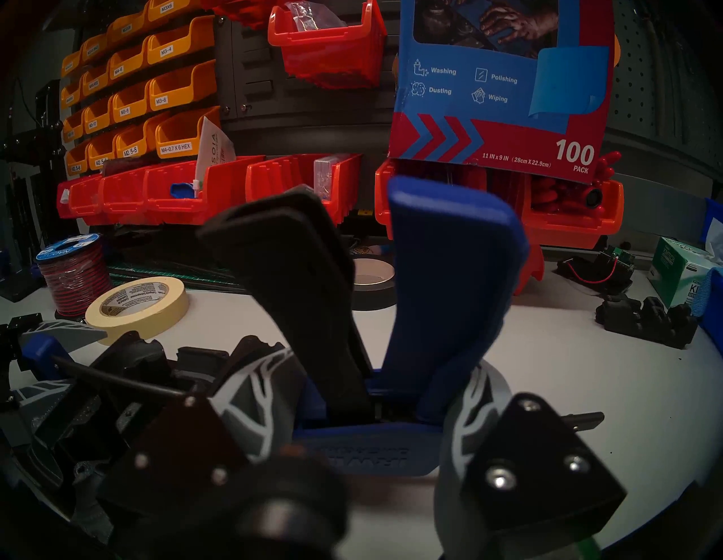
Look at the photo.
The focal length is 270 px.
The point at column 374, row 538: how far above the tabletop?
approx. 0.000 meters
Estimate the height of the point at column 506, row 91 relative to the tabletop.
approx. 0.213 meters
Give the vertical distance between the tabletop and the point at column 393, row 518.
approx. 0.000 meters
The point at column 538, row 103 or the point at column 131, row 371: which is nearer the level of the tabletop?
the point at column 131, row 371
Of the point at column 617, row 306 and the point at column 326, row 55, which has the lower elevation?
the point at column 617, row 306
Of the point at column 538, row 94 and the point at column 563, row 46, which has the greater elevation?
the point at column 563, row 46
